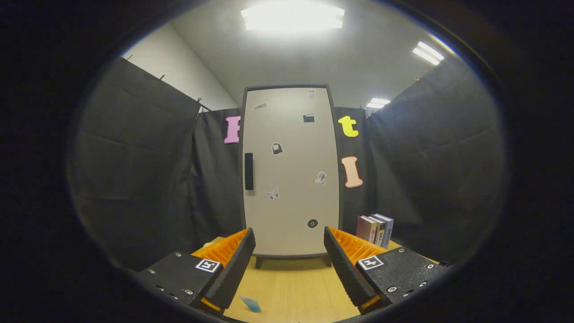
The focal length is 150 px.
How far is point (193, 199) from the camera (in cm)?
111.9
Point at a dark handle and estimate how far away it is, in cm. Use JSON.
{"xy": [249, 171], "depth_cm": 49.7}
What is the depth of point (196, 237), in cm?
103.8
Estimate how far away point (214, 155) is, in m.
1.186
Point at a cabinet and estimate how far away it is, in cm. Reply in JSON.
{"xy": [291, 170], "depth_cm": 51.0}
